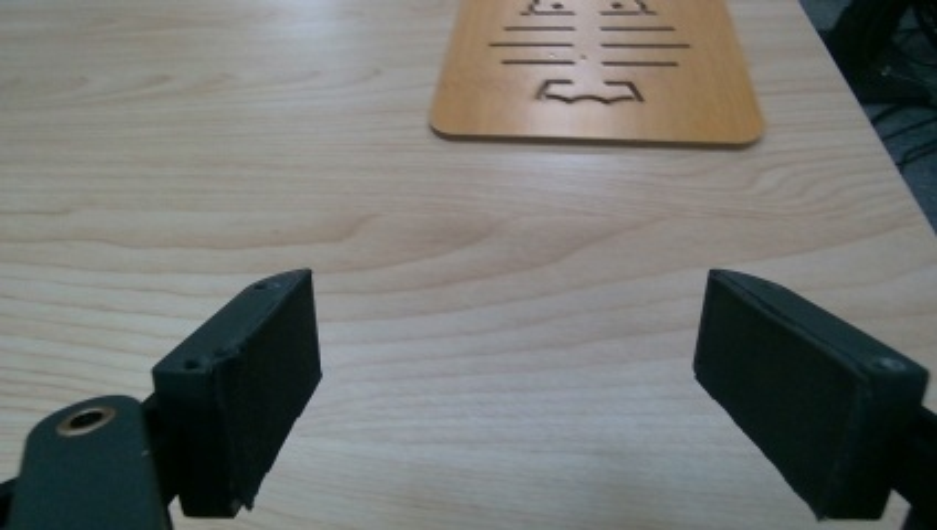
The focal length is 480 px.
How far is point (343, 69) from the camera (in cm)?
24.8
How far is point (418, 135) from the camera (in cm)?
21.3
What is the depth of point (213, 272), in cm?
18.0
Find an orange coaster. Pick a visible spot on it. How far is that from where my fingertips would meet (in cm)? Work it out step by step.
Where the fingertips would meet: at (505, 292), depth ≈ 11.2 cm
Orange coaster: at (597, 71), depth ≈ 22.4 cm
Ahead = object depth - fingertip depth = 22.4 - 11.2 = 11.2 cm
Right of the fingertips ≈ 5.2 cm
Down from the fingertips ≈ -9.7 cm
Distance = √(ahead² + right² + down²) = √(11.2² + 5.2² + (-9.7)²) = 15.7 cm
